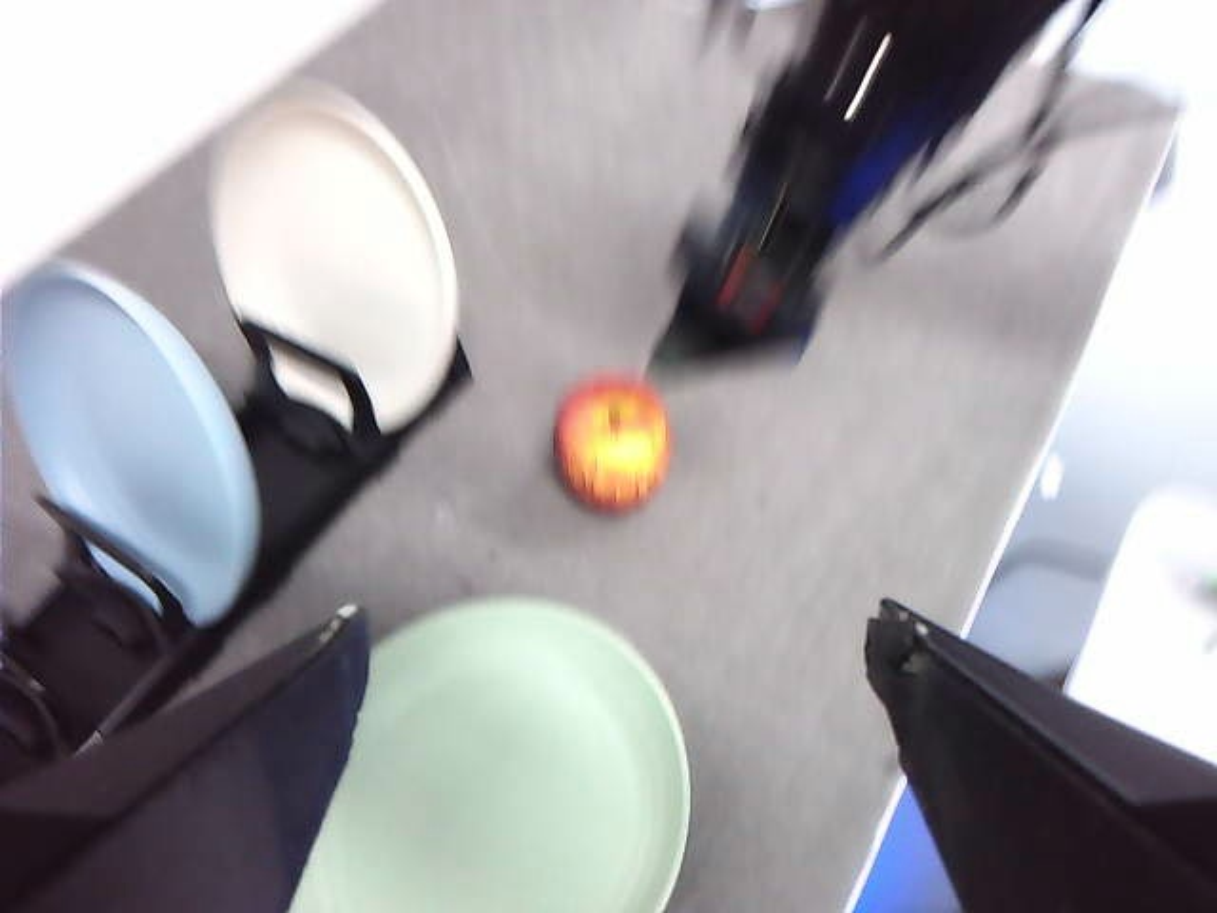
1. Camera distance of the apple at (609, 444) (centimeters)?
Approximately 48.8 centimetres.
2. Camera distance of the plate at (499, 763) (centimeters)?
Approximately 44.6 centimetres.
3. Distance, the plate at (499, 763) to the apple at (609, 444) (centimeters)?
Approximately 18.0 centimetres.
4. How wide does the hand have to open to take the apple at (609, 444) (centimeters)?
Approximately 6.8 centimetres.
